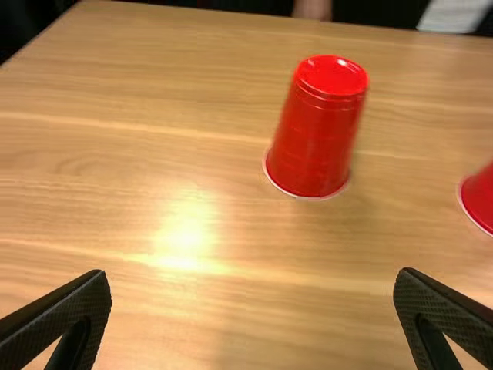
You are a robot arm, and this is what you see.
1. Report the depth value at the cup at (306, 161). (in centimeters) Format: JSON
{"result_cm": 28.0}
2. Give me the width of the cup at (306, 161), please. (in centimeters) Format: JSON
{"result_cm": 6.8}
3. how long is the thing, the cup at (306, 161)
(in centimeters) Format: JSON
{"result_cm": 13.5}
